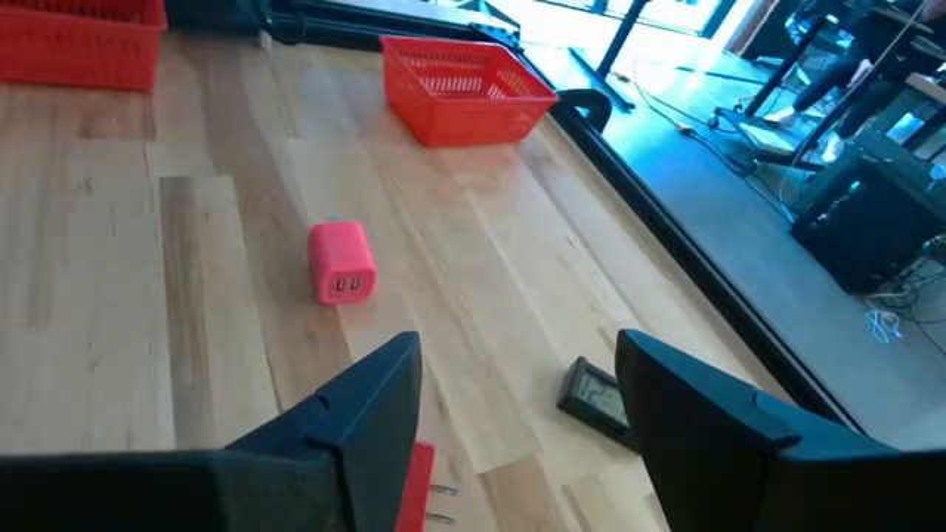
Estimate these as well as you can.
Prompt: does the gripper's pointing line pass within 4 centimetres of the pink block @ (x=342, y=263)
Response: no

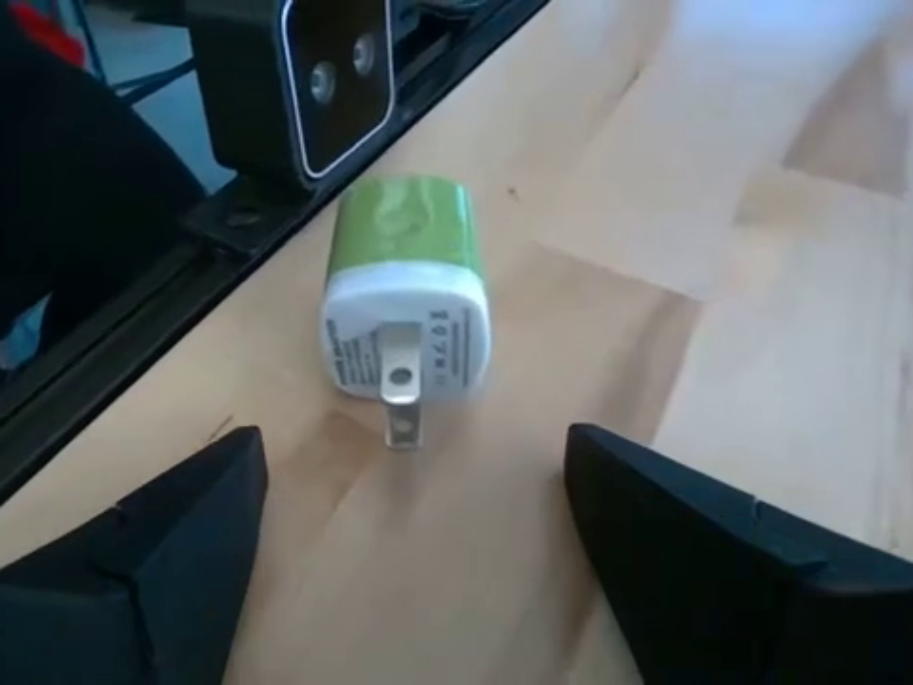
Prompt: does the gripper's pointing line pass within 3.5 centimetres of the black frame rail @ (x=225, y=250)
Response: no

